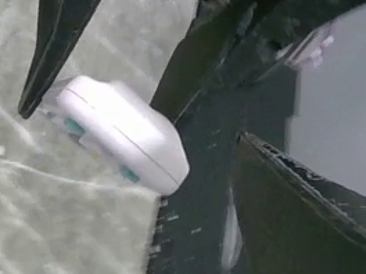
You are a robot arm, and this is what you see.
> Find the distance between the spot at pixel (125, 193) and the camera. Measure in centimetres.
43.9 centimetres
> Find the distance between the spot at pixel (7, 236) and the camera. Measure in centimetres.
37.6 centimetres
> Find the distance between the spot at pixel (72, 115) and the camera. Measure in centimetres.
16.4 centimetres
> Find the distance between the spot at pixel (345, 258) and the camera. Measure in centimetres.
8.9 centimetres
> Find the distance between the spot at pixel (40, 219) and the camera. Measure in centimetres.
39.4 centimetres
